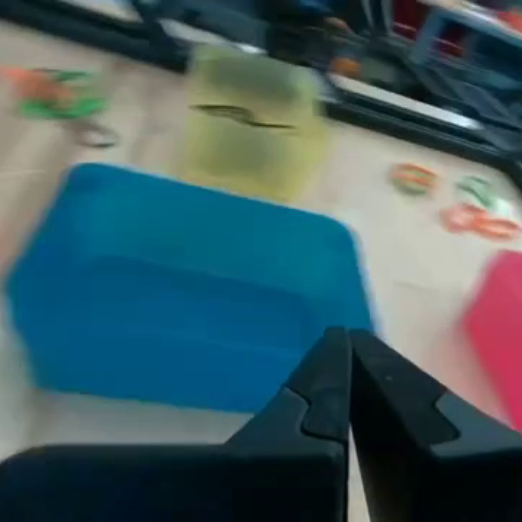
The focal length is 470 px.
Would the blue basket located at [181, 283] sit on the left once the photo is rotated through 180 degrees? no
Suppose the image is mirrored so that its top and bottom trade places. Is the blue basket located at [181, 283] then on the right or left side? left
